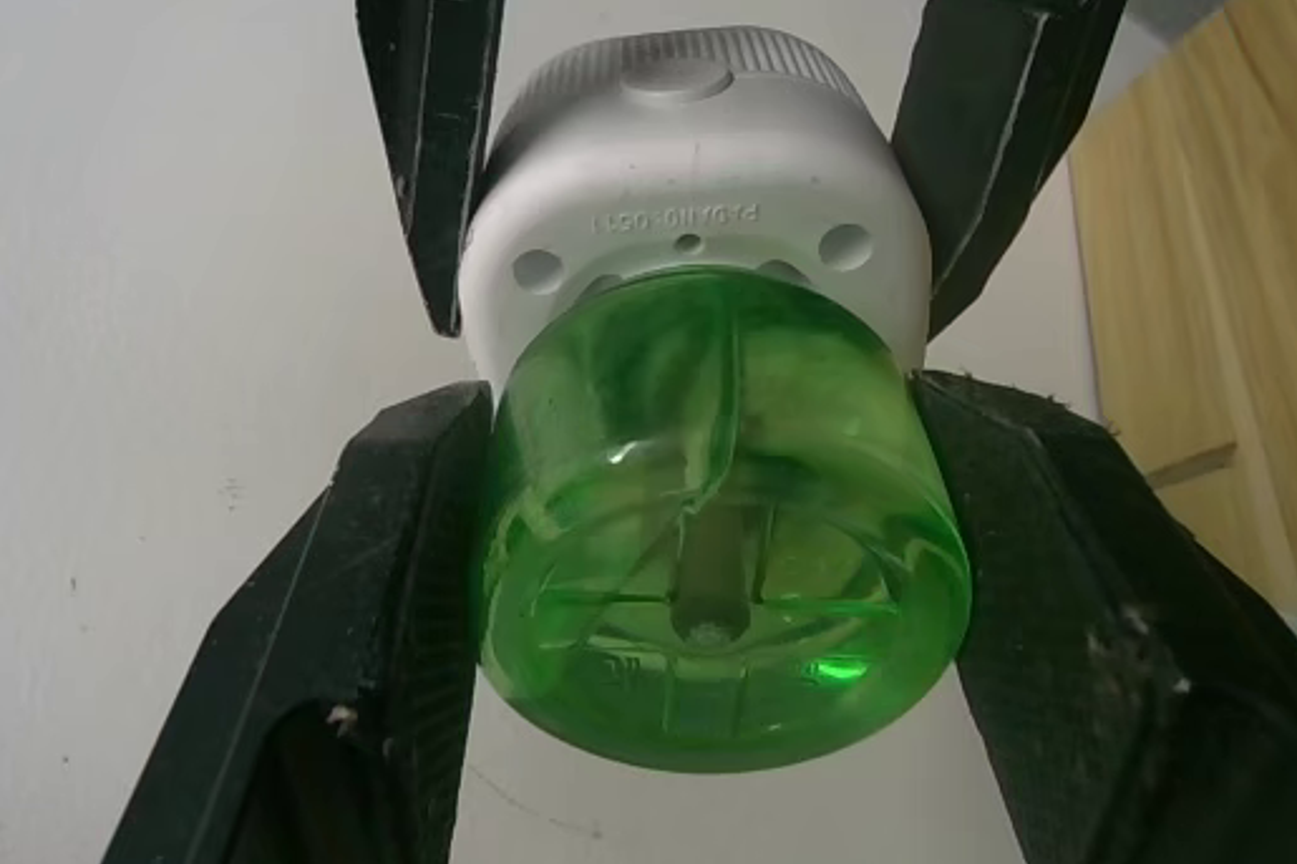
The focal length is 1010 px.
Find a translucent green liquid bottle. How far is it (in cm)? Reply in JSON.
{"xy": [729, 585], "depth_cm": 8.0}
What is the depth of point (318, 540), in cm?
6.9
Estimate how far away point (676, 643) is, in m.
0.084
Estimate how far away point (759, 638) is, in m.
0.084
